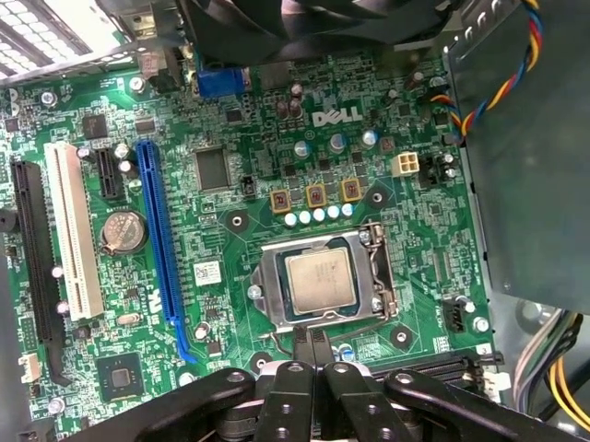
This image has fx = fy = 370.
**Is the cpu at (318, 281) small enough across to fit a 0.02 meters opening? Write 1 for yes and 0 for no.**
0

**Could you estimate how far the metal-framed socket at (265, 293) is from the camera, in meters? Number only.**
0.192

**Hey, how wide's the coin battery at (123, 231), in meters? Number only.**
0.023

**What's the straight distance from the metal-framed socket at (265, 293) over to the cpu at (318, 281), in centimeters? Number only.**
2.8

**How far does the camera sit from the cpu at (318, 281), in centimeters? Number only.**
18.9

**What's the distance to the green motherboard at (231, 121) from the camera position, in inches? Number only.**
7.7

